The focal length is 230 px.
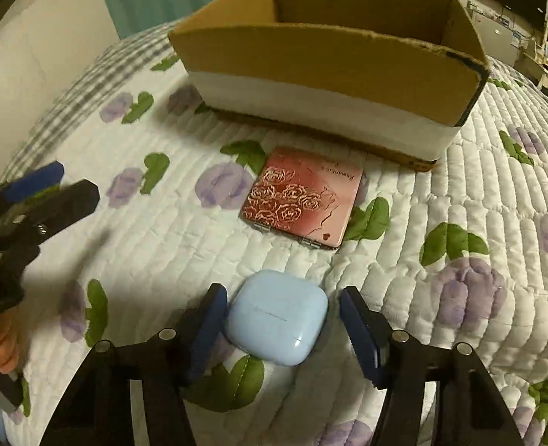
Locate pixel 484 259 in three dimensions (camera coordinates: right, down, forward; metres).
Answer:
(0.118, 0.020, 0.091)

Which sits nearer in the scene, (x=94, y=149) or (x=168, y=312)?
(x=168, y=312)

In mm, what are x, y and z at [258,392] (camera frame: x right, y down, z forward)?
(-9, 91, 102)

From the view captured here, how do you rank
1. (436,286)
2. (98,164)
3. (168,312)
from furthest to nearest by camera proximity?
1. (98,164)
2. (168,312)
3. (436,286)

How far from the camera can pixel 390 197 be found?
0.154 m

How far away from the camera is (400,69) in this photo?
0.090 meters

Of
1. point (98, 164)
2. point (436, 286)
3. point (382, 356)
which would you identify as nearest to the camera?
point (382, 356)

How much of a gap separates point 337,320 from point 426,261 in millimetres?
62

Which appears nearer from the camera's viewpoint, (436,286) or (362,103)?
(436,286)

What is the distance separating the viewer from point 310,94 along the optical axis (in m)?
0.139

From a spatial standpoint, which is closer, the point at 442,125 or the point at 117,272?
the point at 442,125

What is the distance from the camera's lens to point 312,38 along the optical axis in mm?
97

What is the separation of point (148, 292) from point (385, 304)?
0.469 feet

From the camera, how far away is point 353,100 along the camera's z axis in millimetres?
128

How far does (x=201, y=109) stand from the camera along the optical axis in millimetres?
224

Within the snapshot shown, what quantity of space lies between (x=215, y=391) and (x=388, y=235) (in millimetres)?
140

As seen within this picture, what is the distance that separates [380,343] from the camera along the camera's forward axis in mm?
63

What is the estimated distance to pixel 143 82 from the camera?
0.232 meters

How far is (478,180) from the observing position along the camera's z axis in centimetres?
12.3

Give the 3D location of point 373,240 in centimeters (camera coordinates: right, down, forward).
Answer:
(6.3, 1.1, 14.0)

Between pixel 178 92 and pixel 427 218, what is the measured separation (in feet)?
0.925

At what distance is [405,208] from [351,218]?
4.1 cm

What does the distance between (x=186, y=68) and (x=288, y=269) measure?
0.601 ft
